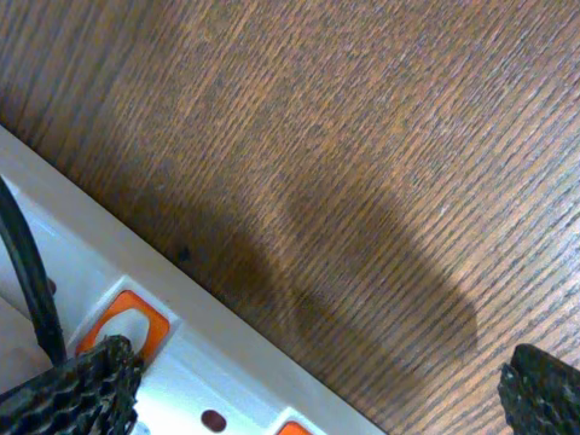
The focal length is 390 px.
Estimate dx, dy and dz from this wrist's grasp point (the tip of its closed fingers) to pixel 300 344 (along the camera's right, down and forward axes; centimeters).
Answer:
(-0.5, 0.3, 2.1)

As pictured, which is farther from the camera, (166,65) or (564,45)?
(166,65)

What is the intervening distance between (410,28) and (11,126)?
0.117 metres

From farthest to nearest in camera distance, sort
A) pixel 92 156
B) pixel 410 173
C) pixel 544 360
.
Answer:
1. pixel 92 156
2. pixel 410 173
3. pixel 544 360

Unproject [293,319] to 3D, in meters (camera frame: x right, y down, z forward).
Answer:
(0.001, 0.030, 0.115)

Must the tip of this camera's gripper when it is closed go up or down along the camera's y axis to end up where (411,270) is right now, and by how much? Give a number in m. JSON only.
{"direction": "up", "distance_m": 0.020}

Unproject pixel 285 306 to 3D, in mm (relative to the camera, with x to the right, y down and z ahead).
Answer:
(-1, 26, 114)

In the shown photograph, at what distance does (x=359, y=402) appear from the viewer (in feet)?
0.379

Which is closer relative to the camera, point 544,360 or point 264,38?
point 544,360

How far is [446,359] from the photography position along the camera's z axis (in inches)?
4.16

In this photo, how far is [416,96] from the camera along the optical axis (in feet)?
0.305

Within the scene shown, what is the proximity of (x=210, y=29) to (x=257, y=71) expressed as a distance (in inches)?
0.64

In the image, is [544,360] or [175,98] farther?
[175,98]

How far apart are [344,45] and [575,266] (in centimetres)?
8.0

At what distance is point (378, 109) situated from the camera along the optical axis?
96 mm

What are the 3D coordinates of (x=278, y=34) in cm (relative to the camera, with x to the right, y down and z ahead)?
(-0.3, -4.6, 9.8)

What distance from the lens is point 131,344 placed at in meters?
0.098

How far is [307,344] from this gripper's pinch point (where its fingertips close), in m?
0.021

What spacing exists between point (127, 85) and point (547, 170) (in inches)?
4.39

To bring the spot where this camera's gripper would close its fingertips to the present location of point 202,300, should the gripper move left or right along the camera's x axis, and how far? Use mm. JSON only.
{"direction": "left", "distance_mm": 32}

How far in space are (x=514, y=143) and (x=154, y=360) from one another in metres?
0.102

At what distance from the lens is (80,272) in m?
0.100

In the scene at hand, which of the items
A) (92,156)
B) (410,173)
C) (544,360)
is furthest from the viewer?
(92,156)

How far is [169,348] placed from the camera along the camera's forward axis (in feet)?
0.324

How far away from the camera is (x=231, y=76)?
0.103 meters

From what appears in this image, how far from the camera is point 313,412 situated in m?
0.101

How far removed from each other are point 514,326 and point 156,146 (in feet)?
0.359
